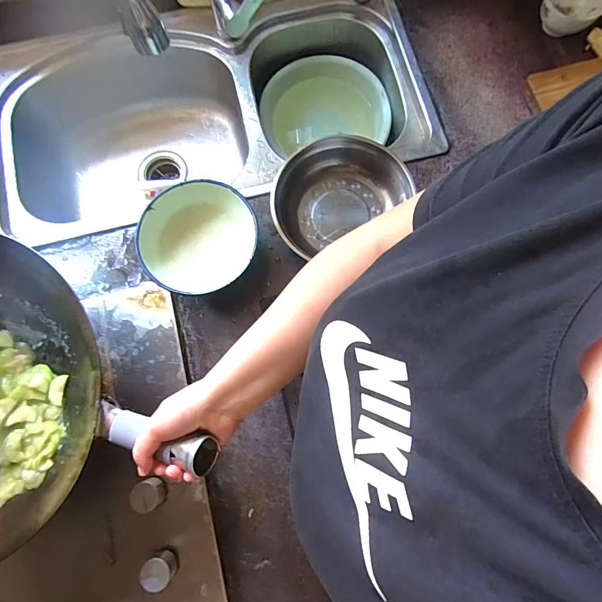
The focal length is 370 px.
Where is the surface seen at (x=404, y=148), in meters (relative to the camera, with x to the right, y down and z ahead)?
(0.186, -0.271, 0.661)

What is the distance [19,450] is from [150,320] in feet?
0.761

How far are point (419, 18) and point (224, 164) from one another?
486mm

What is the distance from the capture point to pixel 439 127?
2.162ft

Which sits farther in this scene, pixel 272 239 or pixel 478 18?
pixel 478 18

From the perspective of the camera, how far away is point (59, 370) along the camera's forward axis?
1.677 feet

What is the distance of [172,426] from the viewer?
0.325m

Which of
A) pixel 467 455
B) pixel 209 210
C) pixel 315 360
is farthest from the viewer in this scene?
pixel 209 210

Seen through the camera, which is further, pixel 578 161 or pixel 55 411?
pixel 55 411

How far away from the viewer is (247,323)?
0.604m

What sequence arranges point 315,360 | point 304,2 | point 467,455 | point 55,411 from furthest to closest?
point 304,2, point 55,411, point 315,360, point 467,455

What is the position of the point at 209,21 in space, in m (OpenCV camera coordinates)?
(-0.176, -0.537, 0.723)

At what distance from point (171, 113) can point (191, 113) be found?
5.1 cm

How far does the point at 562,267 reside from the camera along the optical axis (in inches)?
6.39

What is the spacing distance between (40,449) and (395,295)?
0.505 metres

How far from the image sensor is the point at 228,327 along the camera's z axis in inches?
23.64

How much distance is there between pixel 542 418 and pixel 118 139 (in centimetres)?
100.2

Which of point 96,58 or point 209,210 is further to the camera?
point 96,58

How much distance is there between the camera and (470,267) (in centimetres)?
19.0

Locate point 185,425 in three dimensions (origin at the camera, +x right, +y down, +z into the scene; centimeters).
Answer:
(-10.2, 11.1, 32.7)

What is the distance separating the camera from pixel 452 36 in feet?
2.345

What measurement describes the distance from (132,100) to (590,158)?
0.937 m

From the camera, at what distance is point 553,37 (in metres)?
0.698
